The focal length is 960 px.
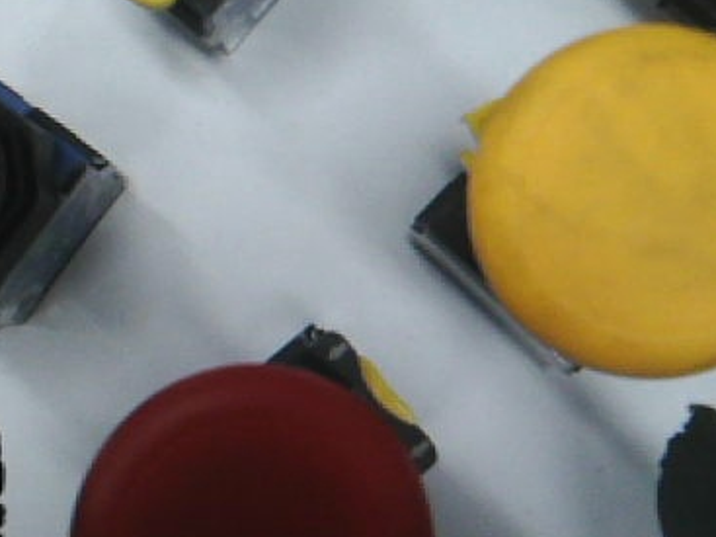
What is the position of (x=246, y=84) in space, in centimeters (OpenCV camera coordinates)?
(-2.1, -3.4, 17.8)

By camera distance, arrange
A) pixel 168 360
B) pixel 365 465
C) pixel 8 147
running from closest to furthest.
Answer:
pixel 365 465
pixel 8 147
pixel 168 360

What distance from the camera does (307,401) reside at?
0.10 metres

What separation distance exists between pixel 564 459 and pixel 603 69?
0.301 ft

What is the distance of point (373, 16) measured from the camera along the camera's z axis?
0.587 ft

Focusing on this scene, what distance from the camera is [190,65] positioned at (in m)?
0.18

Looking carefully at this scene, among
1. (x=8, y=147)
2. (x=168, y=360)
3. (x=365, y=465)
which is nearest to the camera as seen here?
(x=365, y=465)

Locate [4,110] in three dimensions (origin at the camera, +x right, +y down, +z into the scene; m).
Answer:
(-0.052, -0.023, 0.142)

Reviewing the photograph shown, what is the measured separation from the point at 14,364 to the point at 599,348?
0.379 ft

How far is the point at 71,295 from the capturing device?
0.578 ft

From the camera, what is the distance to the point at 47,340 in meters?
0.18

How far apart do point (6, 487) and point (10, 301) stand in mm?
38

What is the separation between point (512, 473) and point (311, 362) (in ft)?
0.16

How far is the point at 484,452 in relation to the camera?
17.5cm

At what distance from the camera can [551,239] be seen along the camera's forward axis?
3.98 inches

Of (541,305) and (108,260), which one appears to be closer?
(541,305)

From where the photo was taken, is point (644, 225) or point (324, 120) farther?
point (324, 120)

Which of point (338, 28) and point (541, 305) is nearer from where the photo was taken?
point (541, 305)

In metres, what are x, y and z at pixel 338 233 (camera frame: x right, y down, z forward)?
(-0.004, -0.006, 0.177)

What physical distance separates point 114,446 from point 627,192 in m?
0.06

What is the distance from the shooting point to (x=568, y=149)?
4.01 inches

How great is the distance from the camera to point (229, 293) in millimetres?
176
